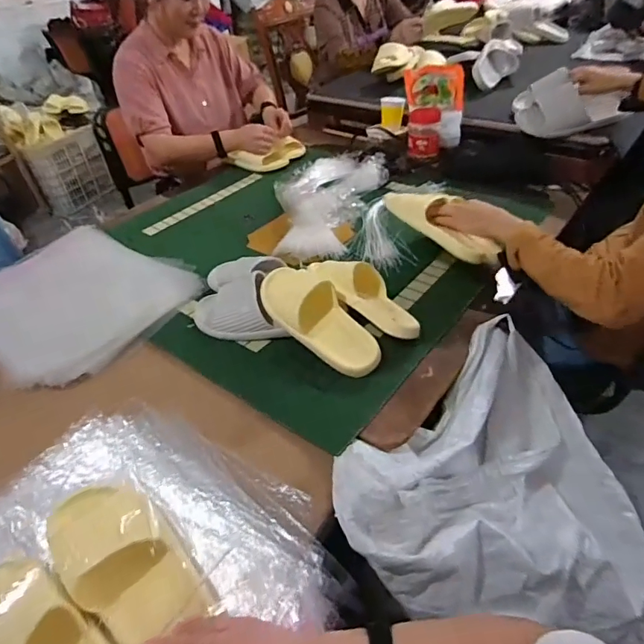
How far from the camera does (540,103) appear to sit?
127.9 centimetres

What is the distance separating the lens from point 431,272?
98.7 cm

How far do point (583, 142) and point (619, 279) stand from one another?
0.675 m

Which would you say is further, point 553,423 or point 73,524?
point 553,423

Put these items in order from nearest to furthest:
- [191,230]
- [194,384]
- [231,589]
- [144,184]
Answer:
[231,589] < [194,384] < [191,230] < [144,184]

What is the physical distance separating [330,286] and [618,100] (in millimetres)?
1066

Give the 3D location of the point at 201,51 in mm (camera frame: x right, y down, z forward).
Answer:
(-414, -929, 1598)

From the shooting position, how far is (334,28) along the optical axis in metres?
2.041

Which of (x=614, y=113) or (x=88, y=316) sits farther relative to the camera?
(x=614, y=113)

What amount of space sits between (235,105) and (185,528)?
157.2cm

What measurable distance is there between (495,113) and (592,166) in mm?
515

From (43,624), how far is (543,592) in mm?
636

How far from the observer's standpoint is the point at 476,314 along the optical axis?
86.8cm

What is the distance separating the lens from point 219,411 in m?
0.715

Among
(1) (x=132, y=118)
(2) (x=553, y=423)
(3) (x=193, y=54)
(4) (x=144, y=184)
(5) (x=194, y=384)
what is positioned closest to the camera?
(5) (x=194, y=384)

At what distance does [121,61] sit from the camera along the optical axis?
4.635 feet

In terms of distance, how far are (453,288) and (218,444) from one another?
0.571 m

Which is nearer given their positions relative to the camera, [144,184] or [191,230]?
[191,230]

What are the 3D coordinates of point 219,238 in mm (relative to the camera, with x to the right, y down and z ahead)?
(-275, -225, 1247)

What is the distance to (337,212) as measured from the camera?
1.102 meters

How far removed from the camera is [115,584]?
0.480 m

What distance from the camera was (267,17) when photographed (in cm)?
237.7

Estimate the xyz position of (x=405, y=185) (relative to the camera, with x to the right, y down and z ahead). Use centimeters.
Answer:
(23.5, -38.5, 131.6)
